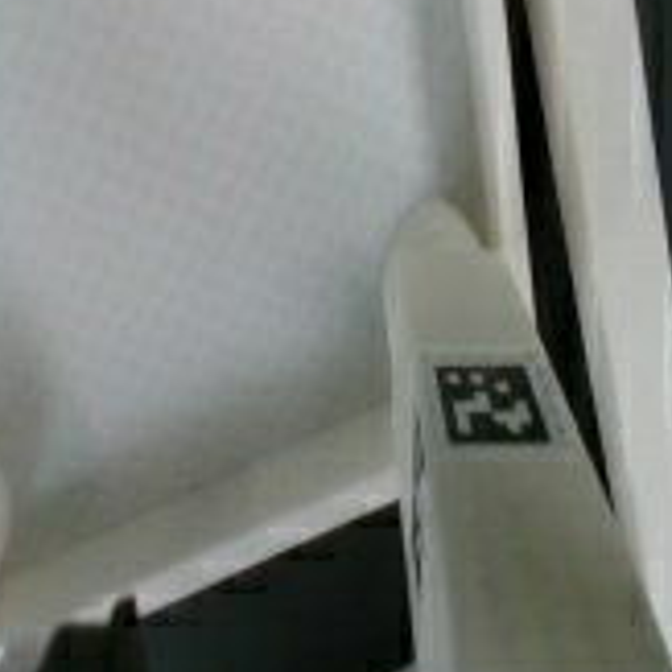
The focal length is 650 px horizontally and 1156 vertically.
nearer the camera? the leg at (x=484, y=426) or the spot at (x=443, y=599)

the spot at (x=443, y=599)

